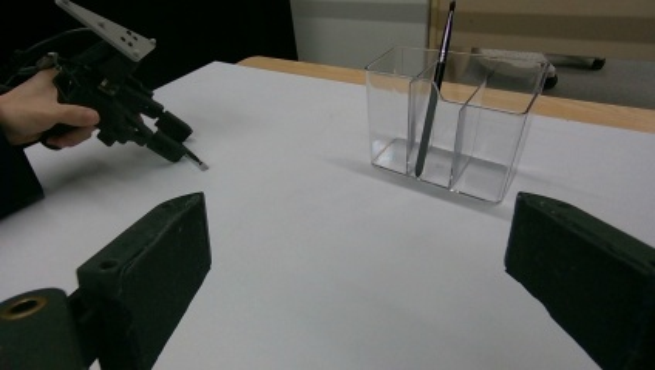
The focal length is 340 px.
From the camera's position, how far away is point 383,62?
0.299 m

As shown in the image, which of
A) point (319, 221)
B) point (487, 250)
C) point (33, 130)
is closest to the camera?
point (487, 250)

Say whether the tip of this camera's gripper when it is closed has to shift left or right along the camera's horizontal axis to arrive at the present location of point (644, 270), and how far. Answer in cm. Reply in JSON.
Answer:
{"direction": "right", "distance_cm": 4.8}

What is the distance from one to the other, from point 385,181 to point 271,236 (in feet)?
0.393

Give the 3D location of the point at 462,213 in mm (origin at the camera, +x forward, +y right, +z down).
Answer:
(278, 113, 24)

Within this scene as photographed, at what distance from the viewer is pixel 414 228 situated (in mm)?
272

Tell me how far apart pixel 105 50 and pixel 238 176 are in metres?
0.179

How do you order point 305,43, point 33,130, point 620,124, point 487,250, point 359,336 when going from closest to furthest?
point 359,336 → point 487,250 → point 33,130 → point 620,124 → point 305,43

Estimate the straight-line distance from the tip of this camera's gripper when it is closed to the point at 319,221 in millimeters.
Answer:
182

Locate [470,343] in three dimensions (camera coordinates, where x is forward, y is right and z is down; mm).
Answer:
(198, 85, 94)

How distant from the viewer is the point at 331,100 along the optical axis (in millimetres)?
473

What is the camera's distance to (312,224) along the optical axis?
291mm

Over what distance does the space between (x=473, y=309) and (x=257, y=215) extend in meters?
0.191

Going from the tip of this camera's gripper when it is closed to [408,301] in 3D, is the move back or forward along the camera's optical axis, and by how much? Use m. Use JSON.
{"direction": "forward", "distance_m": 0.111}

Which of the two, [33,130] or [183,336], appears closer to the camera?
[183,336]

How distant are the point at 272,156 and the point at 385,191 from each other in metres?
0.140

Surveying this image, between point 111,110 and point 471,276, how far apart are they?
0.366 metres

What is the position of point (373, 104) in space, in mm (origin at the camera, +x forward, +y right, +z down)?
(295, 41, -71)

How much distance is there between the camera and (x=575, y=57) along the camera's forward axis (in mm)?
1777

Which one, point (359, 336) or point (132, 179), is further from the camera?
point (132, 179)

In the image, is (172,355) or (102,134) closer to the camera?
(172,355)

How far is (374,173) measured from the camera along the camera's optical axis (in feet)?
1.097

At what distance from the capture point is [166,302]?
0.231 ft

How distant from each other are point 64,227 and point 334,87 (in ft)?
1.237

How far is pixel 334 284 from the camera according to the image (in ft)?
0.792

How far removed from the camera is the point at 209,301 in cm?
24.3

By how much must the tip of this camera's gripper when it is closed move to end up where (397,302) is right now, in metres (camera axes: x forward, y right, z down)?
(0.112, 0.039, 0.073)
